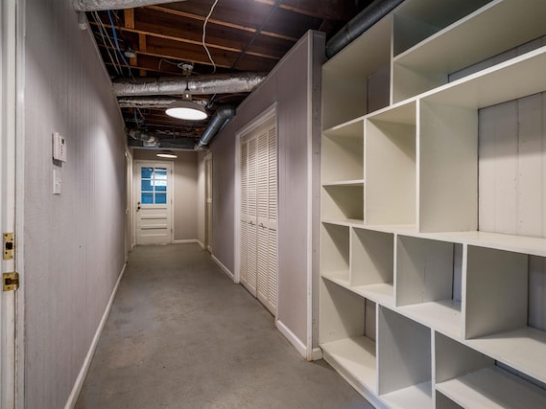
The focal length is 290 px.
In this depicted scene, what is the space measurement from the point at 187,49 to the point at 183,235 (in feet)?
18.9

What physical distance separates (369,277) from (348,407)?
776 mm

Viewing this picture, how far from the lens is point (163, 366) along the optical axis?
2.18m

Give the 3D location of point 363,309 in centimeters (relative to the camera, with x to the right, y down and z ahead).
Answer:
(73, 85, 232)

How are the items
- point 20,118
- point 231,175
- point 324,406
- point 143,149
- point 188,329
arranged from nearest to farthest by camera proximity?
point 20,118 → point 324,406 → point 188,329 → point 231,175 → point 143,149

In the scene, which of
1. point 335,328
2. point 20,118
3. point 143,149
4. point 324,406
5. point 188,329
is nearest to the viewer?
point 20,118

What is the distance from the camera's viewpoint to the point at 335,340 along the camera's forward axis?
225 cm

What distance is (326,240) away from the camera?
87.2 inches

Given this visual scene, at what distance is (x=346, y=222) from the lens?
194 cm

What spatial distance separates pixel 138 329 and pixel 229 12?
2.85 metres

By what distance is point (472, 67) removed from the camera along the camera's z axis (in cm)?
155

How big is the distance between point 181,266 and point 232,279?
51.6 inches

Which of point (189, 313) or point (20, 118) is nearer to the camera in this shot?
point (20, 118)

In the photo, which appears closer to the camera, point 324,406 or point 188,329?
point 324,406

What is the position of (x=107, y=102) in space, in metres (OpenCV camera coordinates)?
(-1.70, -1.06, 3.09)

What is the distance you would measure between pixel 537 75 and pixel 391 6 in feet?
2.68

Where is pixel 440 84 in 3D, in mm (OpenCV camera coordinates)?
(1001, -714, 1683)

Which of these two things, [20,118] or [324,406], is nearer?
[20,118]

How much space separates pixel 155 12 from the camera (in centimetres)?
226

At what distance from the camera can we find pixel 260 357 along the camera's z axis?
227 cm

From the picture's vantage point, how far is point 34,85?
125 cm

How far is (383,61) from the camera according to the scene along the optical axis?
6.48 feet

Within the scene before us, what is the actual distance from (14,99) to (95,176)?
1.53m
